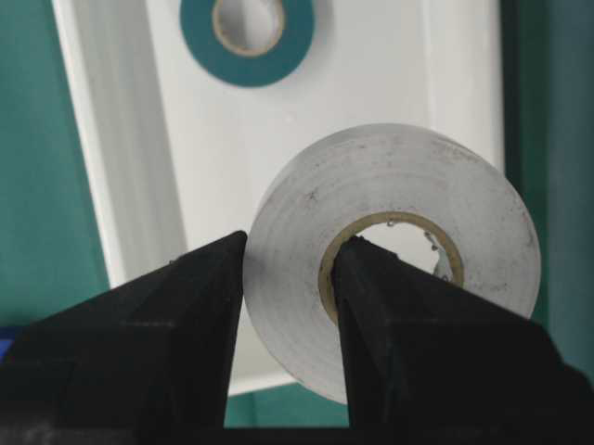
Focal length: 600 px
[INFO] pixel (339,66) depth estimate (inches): 14
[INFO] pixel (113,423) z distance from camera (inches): 3
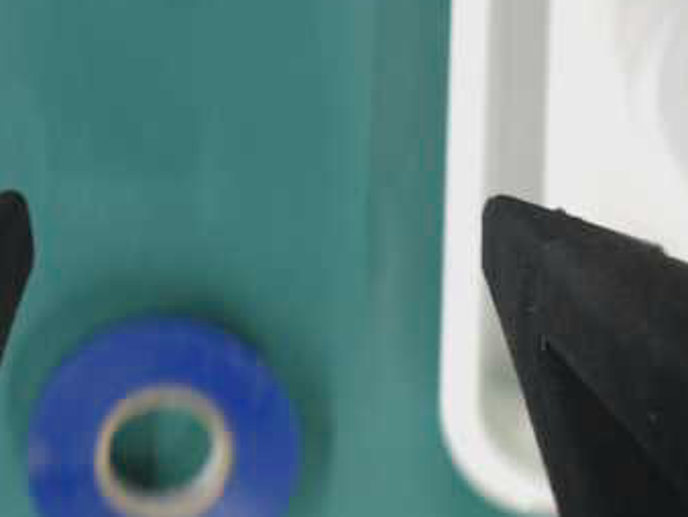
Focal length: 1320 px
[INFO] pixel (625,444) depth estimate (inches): 5
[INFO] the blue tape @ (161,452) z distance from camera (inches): 15
